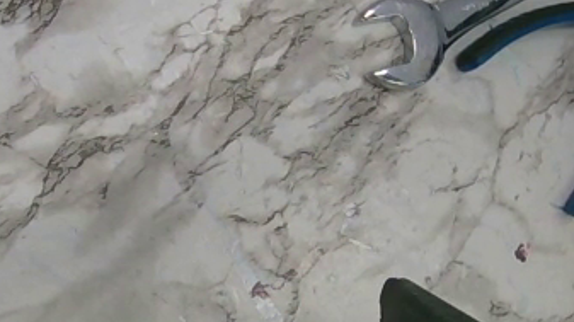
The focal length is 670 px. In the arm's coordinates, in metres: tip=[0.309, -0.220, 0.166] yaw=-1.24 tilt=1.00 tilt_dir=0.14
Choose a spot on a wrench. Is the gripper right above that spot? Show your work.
Wrench: pixel (428, 26)
Going straight down, the gripper lands at: (95, 285)
Error right in the picture ≈ 0.165 m
Error up in the picture ≈ 0.133 m
Picture right, in the arm's axes = (cos(yaw), sin(yaw)) = (cos(-1.24), sin(-1.24)) = (0.325, -0.946)
Picture up, in the arm's axes = (-sin(yaw), cos(yaw)) = (0.946, 0.325)
Move = error right × picture right + error up × picture up = 0.165 × (0.325, -0.946) + 0.133 × (0.946, 0.325) = (0.179, -0.113) m
Goal = tip + move = (0.309, -0.220) + (0.179, -0.113) = (0.488, -0.333) m
Distance to move = √(0.179² + (-0.113)²) = 0.212 m
Lined up (within 0.02 m)? 0.212 ≥ 0.02, so no
